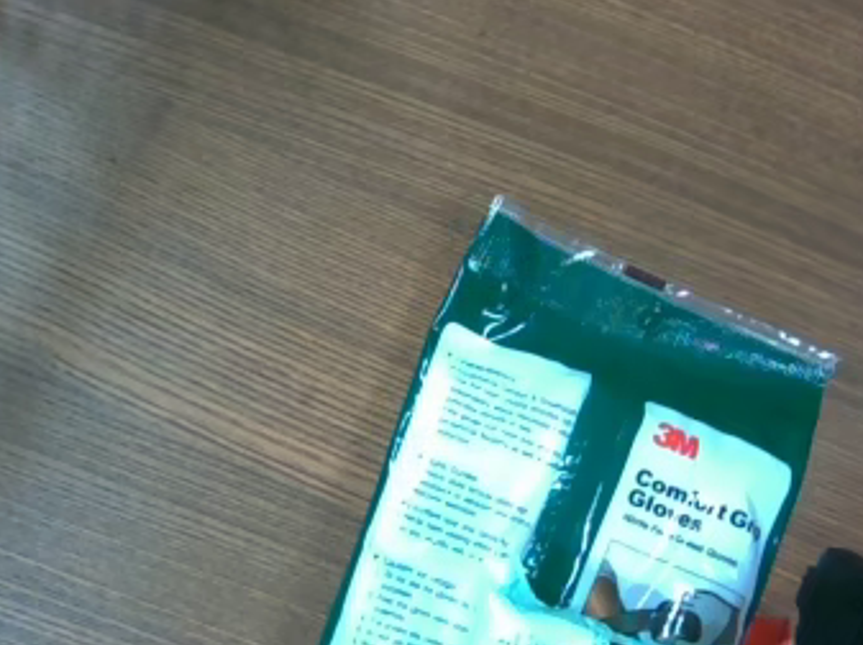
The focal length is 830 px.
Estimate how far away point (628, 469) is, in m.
0.269
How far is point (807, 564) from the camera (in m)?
0.283
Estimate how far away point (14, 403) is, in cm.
27.0
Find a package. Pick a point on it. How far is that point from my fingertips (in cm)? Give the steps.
Where the fingertips would meet: at (361, 604), depth ≈ 9.5 cm
Package: at (603, 444), depth ≈ 26.9 cm
Forward = object depth − fingertip depth = 26.9 − 9.5 = 17.4 cm
Right of the fingertips ≈ 7.7 cm
Down from the fingertips ≈ 1.0 cm
Total distance = √(forward² + right² + down²) = √(17.4² + 7.7² + 1.0²) = 19.1 cm
